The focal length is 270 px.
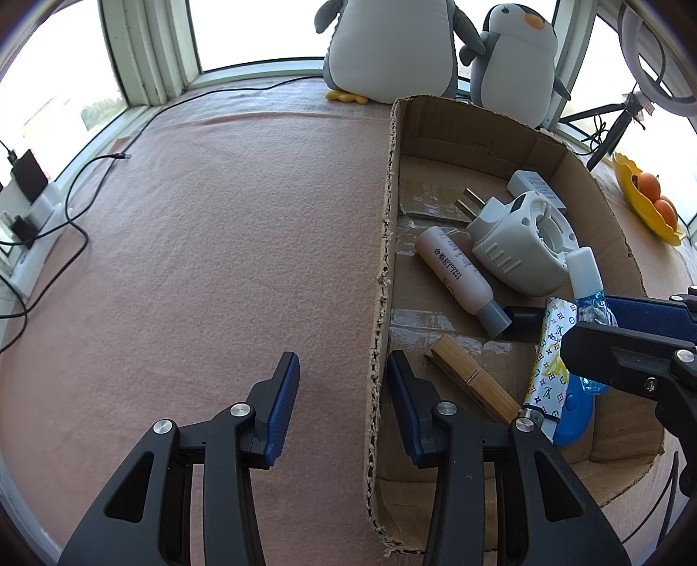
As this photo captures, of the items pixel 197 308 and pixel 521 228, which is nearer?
pixel 521 228

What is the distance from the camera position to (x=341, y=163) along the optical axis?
209mm

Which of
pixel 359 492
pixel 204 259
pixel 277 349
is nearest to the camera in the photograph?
pixel 359 492

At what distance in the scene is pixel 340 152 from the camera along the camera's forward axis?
0.715ft

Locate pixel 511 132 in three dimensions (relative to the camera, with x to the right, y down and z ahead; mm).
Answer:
(144, -136, 169)

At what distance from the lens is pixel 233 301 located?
0.15m

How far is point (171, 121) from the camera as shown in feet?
0.92

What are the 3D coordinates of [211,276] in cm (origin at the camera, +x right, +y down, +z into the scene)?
(-8.4, -0.8, 15.5)

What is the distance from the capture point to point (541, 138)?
0.16 meters

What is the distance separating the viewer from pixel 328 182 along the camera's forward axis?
0.644 ft

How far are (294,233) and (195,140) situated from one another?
0.20 meters

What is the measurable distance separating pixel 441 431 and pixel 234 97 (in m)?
0.46

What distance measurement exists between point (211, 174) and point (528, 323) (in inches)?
10.53

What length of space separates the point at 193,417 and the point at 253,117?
0.31 metres

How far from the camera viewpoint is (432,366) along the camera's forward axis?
128 mm

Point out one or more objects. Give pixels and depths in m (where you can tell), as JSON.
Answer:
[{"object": "pale bottle", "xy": [455, 272], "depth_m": 0.135}, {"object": "wooden clothespin", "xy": [473, 383], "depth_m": 0.109}, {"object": "yellow fruit bowl", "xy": [645, 200]}, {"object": "patterned lighter", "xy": [549, 362], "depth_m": 0.102}]

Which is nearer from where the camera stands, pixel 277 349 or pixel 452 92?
pixel 277 349

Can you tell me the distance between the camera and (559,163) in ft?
0.56
